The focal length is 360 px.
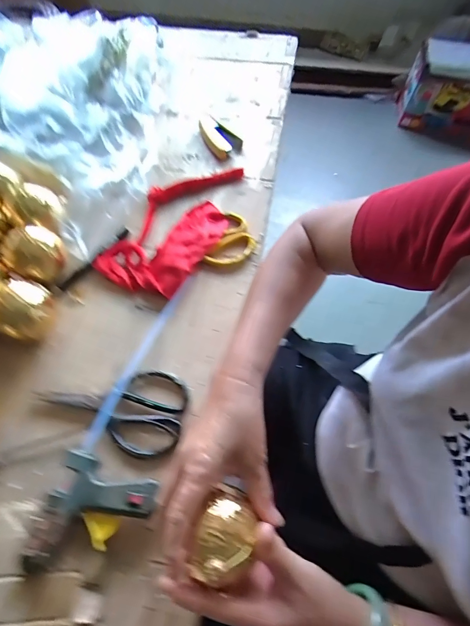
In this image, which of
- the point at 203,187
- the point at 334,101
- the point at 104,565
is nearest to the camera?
the point at 104,565

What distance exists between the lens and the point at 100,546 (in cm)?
35.5

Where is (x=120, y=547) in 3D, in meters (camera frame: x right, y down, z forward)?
(-0.117, 0.240, 0.369)

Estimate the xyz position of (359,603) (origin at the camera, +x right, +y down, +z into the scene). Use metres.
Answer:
(0.105, 0.245, 0.304)

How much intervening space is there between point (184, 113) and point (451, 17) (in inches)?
56.78

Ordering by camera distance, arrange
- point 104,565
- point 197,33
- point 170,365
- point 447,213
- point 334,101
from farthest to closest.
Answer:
point 334,101 > point 197,33 > point 170,365 > point 104,565 > point 447,213

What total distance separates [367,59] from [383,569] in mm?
2288

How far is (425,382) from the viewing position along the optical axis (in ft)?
0.917

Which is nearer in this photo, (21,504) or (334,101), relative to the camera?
(21,504)

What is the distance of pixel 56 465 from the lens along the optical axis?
0.407 metres

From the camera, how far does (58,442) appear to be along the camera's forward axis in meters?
0.419

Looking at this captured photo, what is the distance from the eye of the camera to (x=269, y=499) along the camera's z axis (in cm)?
30.8

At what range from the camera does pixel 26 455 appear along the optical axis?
16.28 inches

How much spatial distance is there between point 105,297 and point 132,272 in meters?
0.052

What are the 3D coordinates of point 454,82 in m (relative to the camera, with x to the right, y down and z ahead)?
(0.942, -0.990, 1.549)

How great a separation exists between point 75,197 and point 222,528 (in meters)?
0.502

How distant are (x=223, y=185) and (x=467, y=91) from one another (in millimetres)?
1586

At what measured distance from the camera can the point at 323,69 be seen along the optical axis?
1.956 metres

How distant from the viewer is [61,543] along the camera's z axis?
35.2 centimetres

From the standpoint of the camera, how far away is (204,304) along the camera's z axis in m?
0.502

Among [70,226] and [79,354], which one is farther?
[70,226]

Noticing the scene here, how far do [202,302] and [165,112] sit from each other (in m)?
0.456

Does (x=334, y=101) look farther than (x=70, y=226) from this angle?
Yes
